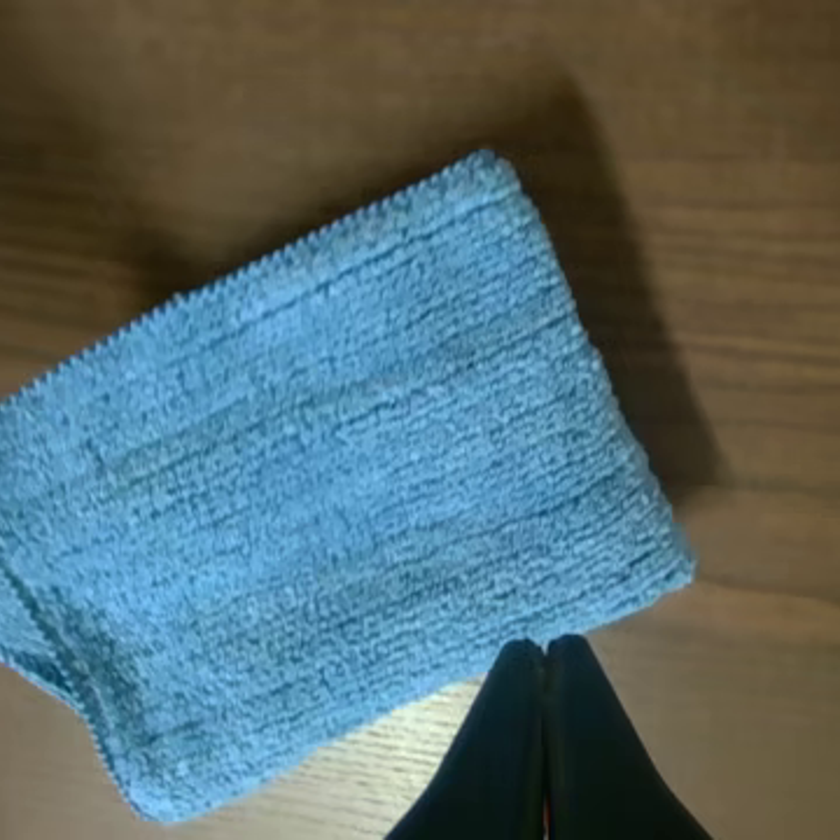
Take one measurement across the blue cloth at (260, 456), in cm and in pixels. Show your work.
True span: about 10.8 cm
Edges: (186, 297), (379, 712)
Span in the image = sqrt((379 - 186)^2 + (712 - 297)^2) = 458 px
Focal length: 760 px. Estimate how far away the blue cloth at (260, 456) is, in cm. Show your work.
Distance = focal length * true span / span in the image = 760 * 10.8 / 458 = 17.9 cm
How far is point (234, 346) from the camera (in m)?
0.169
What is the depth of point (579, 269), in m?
0.197
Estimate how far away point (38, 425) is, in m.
0.170
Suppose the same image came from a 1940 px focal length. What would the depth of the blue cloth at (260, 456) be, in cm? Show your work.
Distance = focal length * true span / span in the image = 1940 * 10.8 / 458 = 45.7 cm
